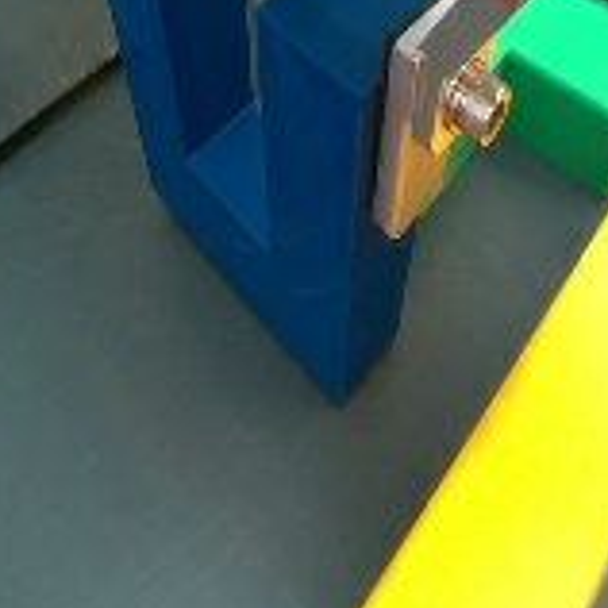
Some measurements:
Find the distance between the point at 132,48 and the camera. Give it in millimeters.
roughly 193 millimeters

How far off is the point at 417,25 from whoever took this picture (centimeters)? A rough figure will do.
roughly 12 centimeters

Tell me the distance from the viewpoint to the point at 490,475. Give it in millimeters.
roughly 148 millimeters

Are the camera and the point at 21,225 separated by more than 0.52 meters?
no

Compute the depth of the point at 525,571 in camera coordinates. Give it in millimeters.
roughly 138 millimeters

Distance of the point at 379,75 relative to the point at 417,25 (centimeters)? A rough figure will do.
roughly 1 centimeter

